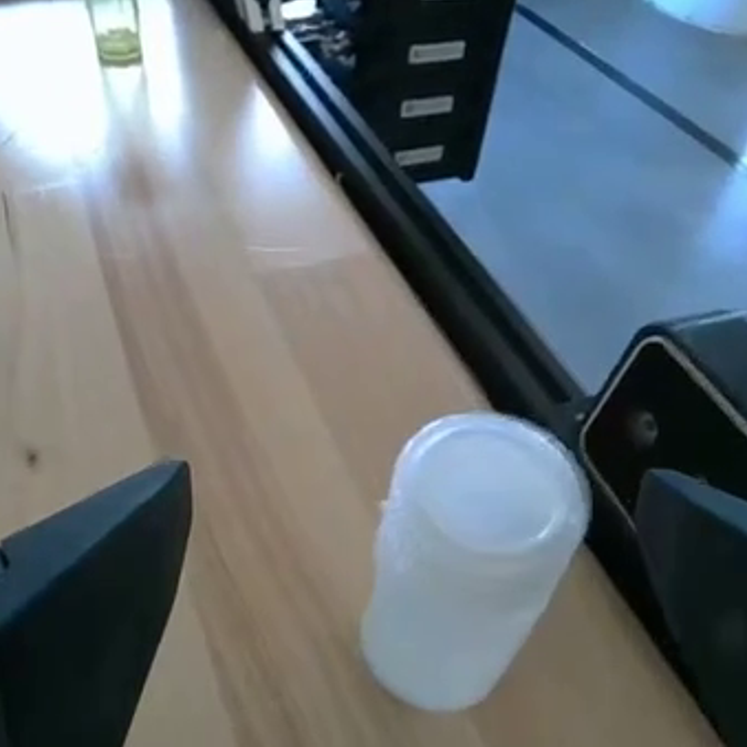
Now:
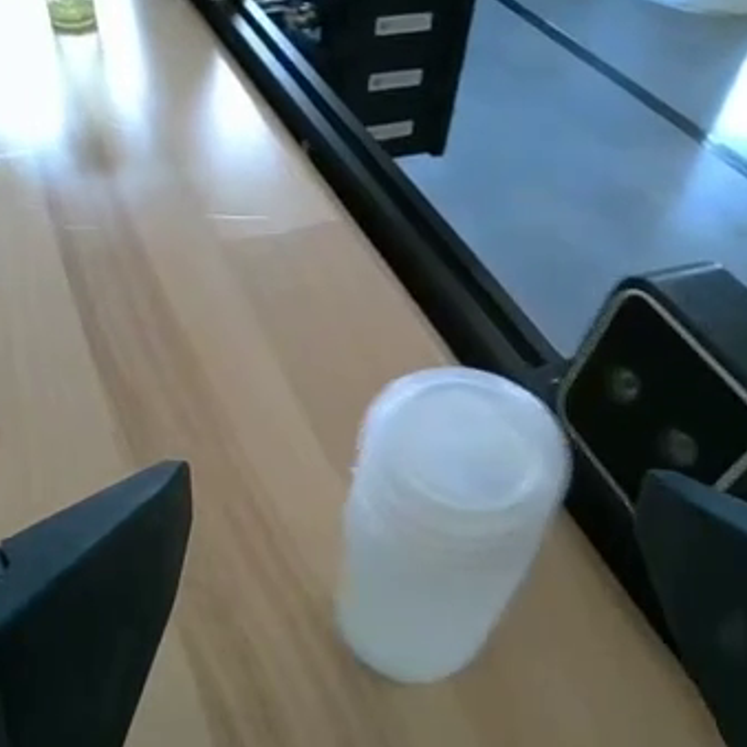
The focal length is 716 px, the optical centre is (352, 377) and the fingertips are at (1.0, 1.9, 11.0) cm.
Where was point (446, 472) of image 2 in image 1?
[473, 516]
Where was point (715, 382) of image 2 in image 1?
[731, 430]
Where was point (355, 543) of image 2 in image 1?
[383, 577]
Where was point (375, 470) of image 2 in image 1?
[405, 513]
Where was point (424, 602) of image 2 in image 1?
[447, 636]
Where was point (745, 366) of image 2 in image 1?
out of view
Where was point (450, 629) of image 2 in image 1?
[471, 660]
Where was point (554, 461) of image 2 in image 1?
[575, 504]
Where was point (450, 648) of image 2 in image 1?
[472, 679]
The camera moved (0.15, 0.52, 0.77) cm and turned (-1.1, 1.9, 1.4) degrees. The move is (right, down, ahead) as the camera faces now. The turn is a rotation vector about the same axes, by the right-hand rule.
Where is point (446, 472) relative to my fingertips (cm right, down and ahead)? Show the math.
In image 1: (473, 516)
Lens distortion: small
Corrected for the turn = (473, 516) rotated by (1.1, -1.9, -1.4) degrees = (451, 498)
Shift in y = 498 − 472 = 26 px
Pixels from centre = 498 − 377 = 121 px
Depth = (focal length × move down − pixels from centre × move ahead) ÷ shift = (716 × 0.52 − 121 × 0.77) ÷ 26 = (372.32 − 93.17) ÷ 26 = 279.15 ÷ 26 = 10.7 cm
Right of the camera = (x − centre x) × depth ÷ focal length = (446 − 352) × 10.7 ÷ 716 = 1.4 cm
Down from the camera = (y − centre y) × depth ÷ focal length = (472 − 377) × 10.7 ÷ 716 = 1.4 cm
From the fingertips = (right, down, depth) − fingertips = (1.4, 1.4, 10.7) − (1.0, 1.9, 11.0) = (0.4, -0.5, -0.3) cm
Is that point where the fingertips would close? yes
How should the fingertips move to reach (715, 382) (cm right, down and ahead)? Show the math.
In image 1: (731, 430)
Lens distortion: small
Corrected for the turn = (731, 430) rotated by (1.1, -1.9, -1.4) degrees = (702, 407)
Shift in y = 407 − 382 = 25 px
Pixels from centre = 407 − 377 = 30 px
Depth = (focal length × move down − pixels from centre × move ahead) ÷ shift = (716 × 0.52 − 30 × 0.77) ÷ 25 = (372.32 − 23.1) ÷ 25 = 349.22 ÷ 25 = 14.0 cm
Right of the camera = (x − centre x) × depth ÷ focal length = (715 − 352) × 14.0 ÷ 716 = 7.1 cm
Down from the camera = (y − centre y) × depth ÷ focal length = (382 − 377) × 14.0 ÷ 716 = 0.1 cm
From the fingertips = (right, down, depth) − fingertips = (7.1, 0.1, 14.0) − (1.0, 1.9, 11.0) = (6.1, -1.8, 3.0) cm
Is that point where the fingertips would close? no
